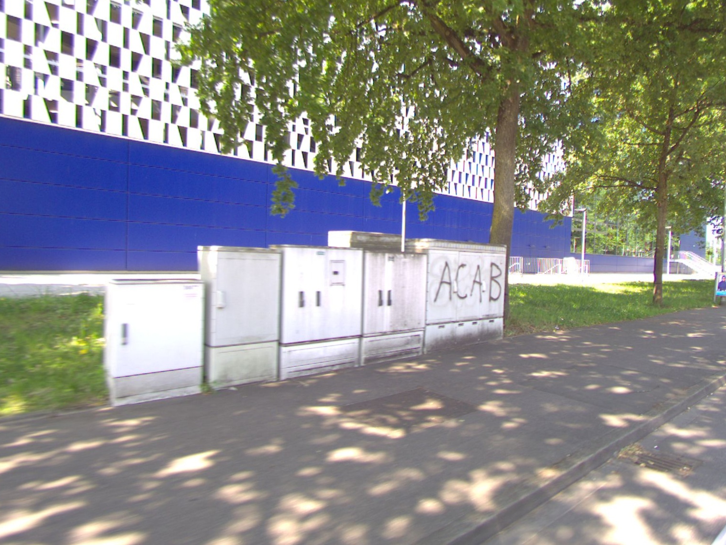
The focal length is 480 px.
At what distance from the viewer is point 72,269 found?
55.2 feet

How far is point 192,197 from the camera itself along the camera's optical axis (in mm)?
19383

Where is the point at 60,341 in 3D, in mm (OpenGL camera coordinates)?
(-3549, -772, -5717)

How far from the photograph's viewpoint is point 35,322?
296 inches

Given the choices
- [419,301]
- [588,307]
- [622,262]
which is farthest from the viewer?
[622,262]

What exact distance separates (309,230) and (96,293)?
1338 centimetres

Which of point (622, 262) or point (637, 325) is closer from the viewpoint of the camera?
point (637, 325)

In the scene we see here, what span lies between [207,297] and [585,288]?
1883 cm

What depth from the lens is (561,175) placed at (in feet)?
53.8

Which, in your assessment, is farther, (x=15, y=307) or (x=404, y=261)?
(x=15, y=307)

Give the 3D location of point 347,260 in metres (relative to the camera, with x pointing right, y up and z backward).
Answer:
(-0.19, 0.14, -5.87)

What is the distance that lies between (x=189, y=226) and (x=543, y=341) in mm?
15389

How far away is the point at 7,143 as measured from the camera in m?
15.5

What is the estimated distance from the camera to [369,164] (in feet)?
36.1

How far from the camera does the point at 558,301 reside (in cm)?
1483

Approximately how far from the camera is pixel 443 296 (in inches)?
278

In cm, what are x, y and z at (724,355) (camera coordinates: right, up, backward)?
(579, -128, -742)

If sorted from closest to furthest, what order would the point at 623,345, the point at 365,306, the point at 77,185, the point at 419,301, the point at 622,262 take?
1. the point at 365,306
2. the point at 419,301
3. the point at 623,345
4. the point at 77,185
5. the point at 622,262

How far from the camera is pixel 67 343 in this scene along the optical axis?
5.58m

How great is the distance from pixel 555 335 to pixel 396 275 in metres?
3.98

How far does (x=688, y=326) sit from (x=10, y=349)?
12.8 m

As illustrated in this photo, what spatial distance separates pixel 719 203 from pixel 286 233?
19.3 m

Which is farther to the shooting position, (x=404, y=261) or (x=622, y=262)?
(x=622, y=262)
